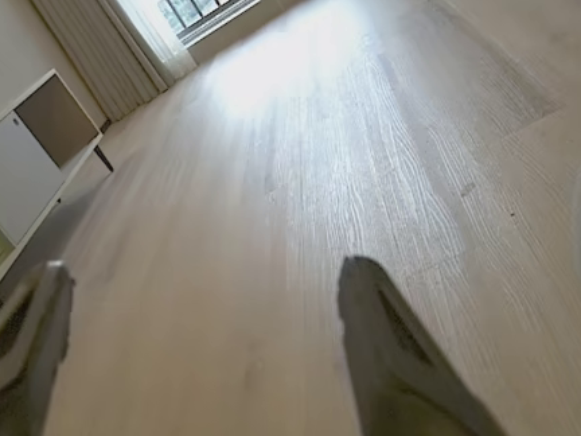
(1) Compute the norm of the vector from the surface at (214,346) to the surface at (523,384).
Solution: 0.55 m
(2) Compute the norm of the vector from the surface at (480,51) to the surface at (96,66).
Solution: 2.30 m
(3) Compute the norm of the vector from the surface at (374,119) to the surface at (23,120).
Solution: 1.20 m
